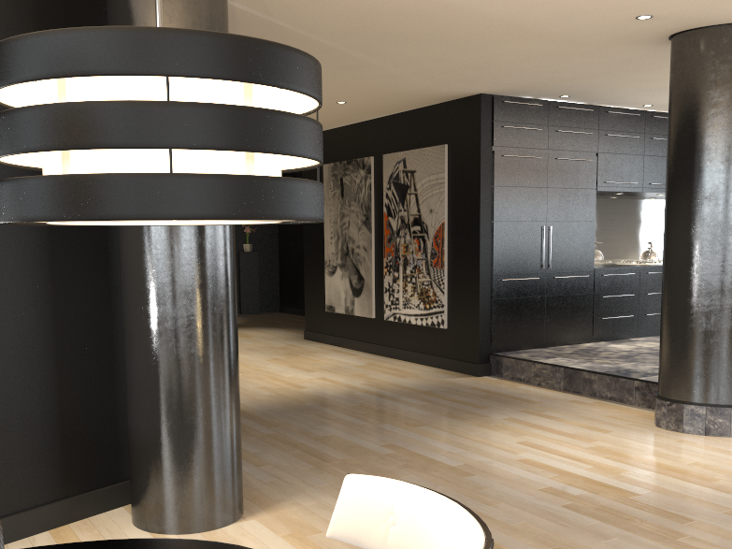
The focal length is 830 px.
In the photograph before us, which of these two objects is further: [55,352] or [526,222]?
[526,222]

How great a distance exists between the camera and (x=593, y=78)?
735 cm

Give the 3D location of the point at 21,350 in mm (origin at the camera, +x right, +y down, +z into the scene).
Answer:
(-1601, 352, 3810)

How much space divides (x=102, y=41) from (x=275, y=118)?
0.26 m

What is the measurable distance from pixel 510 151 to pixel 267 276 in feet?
26.4

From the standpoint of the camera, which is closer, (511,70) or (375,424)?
(375,424)

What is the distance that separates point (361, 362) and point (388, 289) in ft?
2.97

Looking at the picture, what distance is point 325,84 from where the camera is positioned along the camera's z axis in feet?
24.7

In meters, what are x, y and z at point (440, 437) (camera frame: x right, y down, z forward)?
(0.52, 1.13, 5.68)

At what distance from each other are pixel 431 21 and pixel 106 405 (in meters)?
3.11

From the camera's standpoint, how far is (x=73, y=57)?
3.80ft

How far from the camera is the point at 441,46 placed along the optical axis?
19.9ft

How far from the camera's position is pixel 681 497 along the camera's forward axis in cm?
431

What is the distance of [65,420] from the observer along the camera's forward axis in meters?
4.00

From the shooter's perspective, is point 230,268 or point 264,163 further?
point 230,268

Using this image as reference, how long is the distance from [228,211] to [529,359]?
6871 millimetres

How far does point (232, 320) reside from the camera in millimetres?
3973

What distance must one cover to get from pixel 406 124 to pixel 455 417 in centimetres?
391

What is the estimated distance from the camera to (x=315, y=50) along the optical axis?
6.15 m

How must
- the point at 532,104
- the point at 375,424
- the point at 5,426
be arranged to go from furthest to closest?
the point at 532,104
the point at 375,424
the point at 5,426

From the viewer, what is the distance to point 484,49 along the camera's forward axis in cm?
618

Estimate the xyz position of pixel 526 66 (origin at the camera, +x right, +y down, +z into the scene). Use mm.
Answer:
(1297, -1664, 6838)

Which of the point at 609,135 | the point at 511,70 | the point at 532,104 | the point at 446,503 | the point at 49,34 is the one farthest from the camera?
the point at 609,135
